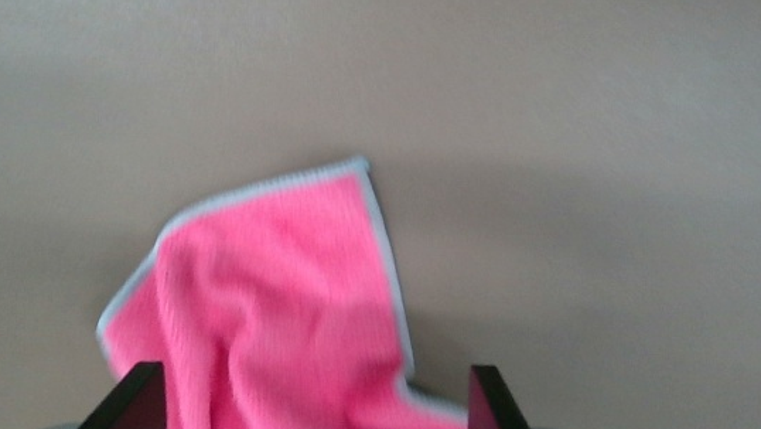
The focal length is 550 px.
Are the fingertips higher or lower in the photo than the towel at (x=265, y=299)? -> lower
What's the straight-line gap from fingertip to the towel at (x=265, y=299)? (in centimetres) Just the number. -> 10.3
